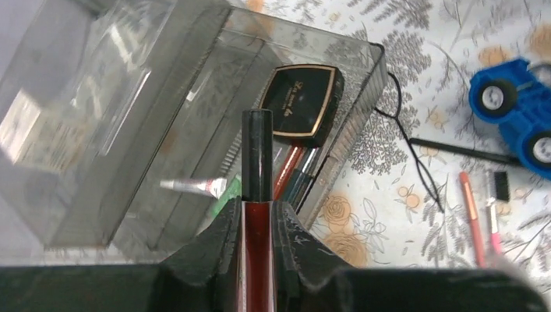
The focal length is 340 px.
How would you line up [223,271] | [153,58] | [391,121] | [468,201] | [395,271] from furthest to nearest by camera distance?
[391,121] → [468,201] → [153,58] → [223,271] → [395,271]

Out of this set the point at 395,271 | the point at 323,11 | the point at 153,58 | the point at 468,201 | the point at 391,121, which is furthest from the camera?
the point at 323,11

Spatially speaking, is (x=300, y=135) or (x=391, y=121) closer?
(x=300, y=135)

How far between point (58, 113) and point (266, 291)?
0.842ft

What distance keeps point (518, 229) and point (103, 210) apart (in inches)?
12.57

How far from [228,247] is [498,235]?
0.247 metres

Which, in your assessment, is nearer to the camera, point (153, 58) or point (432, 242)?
point (153, 58)

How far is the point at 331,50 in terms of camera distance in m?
0.357

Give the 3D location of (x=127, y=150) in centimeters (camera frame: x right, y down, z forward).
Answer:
(-11.4, -0.4, 25.4)

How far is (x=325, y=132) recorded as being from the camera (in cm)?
26.0

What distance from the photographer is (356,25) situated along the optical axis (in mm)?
357

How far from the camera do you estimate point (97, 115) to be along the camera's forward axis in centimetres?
25.5

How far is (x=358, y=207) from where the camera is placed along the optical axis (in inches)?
12.05

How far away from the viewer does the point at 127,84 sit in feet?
0.807

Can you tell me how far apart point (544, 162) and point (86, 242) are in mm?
335

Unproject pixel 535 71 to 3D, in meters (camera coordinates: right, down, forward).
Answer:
(0.193, -0.063, 0.255)

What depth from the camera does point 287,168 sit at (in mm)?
278

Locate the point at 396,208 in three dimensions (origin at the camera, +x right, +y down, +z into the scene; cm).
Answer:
(10.5, 4.6, 29.2)

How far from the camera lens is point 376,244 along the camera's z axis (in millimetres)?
291

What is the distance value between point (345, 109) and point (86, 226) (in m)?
0.225

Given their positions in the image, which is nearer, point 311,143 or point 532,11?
point 311,143

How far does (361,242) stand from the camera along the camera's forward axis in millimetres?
297

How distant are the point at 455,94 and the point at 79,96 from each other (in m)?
0.320
